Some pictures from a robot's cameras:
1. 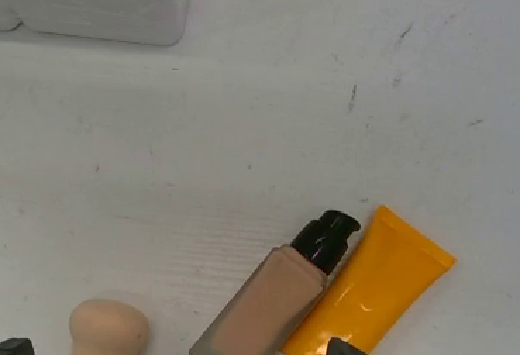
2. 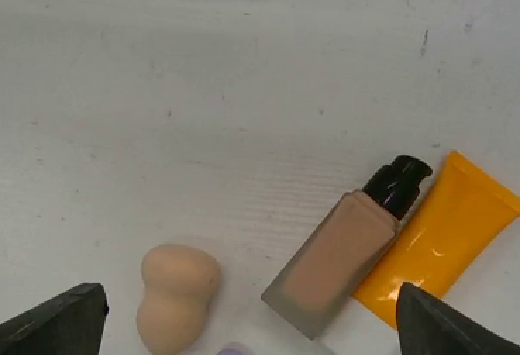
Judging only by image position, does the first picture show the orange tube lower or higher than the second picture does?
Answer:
Lower
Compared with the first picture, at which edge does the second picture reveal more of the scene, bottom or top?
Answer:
Bottom
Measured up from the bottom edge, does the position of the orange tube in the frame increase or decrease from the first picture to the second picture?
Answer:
Increase
